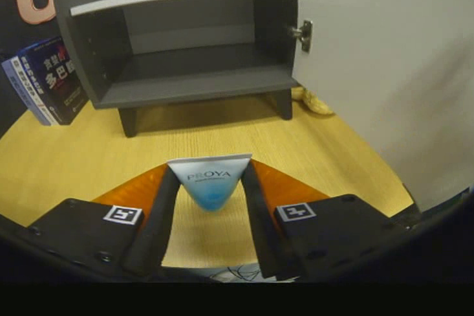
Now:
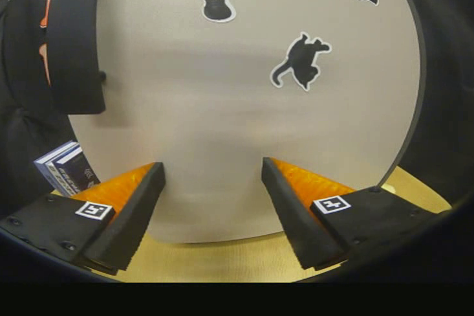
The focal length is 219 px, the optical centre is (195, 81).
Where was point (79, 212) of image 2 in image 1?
on the gripper
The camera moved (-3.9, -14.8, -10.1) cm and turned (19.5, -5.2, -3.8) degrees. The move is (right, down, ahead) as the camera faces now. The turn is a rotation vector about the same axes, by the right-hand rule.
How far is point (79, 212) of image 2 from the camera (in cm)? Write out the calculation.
Match in image 1: it moves with the camera, so can't triangulate
Estimated depth ≈ 7.1 cm
